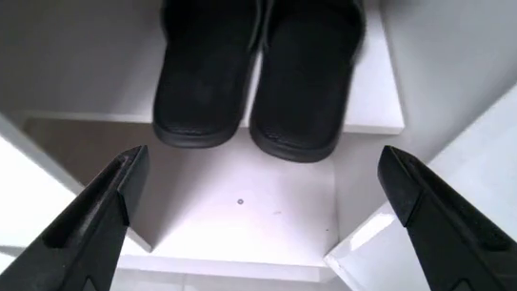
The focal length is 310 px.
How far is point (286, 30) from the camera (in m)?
0.244
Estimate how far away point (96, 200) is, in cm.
9.1
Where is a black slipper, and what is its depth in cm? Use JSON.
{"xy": [315, 28], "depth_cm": 24.1}
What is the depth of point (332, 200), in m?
0.407
